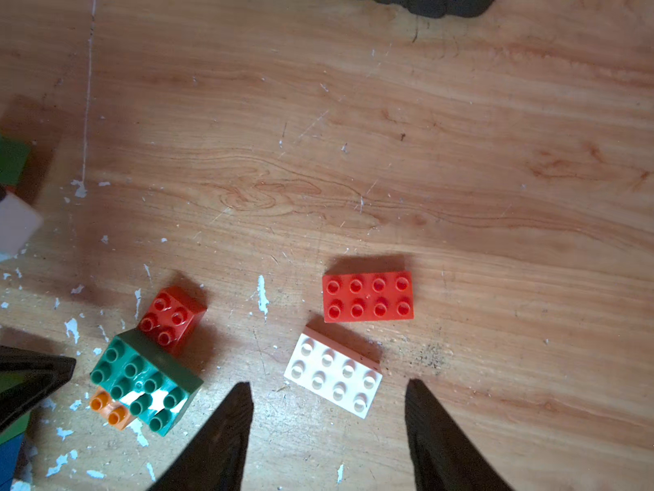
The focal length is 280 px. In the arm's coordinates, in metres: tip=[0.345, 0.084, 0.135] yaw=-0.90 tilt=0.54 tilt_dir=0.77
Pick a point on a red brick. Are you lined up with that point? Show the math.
Red brick: at (367, 296)
Going straight down, the gripper lands at: (341, 322)
Gap right in the image: about 0.019 m
Gap up in the image: about 0.021 m
Image right, in the arm's axes = (cos(yaw), sin(yaw)) = (cos(-0.90), sin(-0.90)) = (0.622, -0.783)
Image up, in the arm's axes = (-sin(yaw), cos(yaw)) = (0.783, 0.622)
Move = gap right * image right + gap up * image up = 0.019 * (0.622, -0.783) + 0.021 * (0.783, 0.622) = (0.028, -0.002) m
Goal = tip + move = (0.345, 0.084) + (0.028, -0.002) = (0.373, 0.082) m
Distance to move = sqrt(0.028^2 + (-0.002)^2) = 0.028 m
Lined up (within 0.02 m)? 0.028 >= 0.02, so no
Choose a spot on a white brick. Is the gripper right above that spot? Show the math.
White brick: at (345, 375)
Going straight down, the gripper lands at: (341, 322)
Gap right in the image: about 0.004 m
Gap up in the image: about -0.030 m
Image right, in the arm's axes = (cos(yaw), sin(yaw)) = (cos(-0.90), sin(-0.90)) = (0.622, -0.783)
Image up, in the arm's axes = (-sin(yaw), cos(yaw)) = (0.783, 0.622)
Move = gap right * image right + gap up * image up = 0.004 * (0.622, -0.783) + (-0.030) * (0.783, 0.622) = (-0.021, -0.022) m
Goal = tip + move = (0.345, 0.084) + (-0.021, -0.022) = (0.324, 0.062) m
Distance to move = sqrt((-0.021)^2 + (-0.022)^2) = 0.030 m
Lined up (within 0.02 m)? 0.030 >= 0.02, so no
